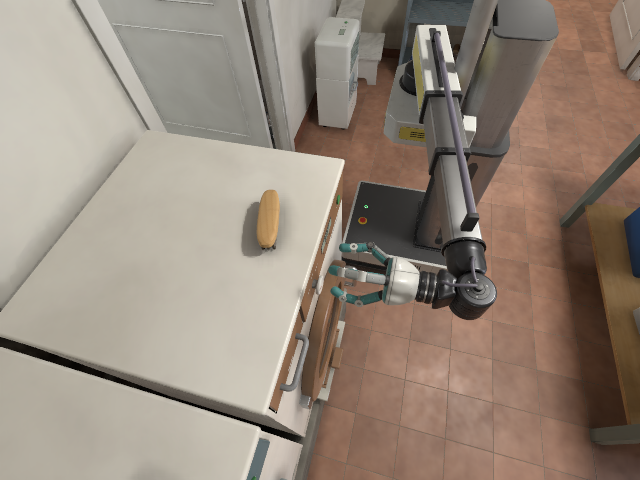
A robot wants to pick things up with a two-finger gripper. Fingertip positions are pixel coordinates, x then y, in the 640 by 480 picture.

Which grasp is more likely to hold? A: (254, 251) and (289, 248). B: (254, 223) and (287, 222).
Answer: B

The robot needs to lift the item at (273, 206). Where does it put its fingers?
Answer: [[255, 223], [284, 223]]

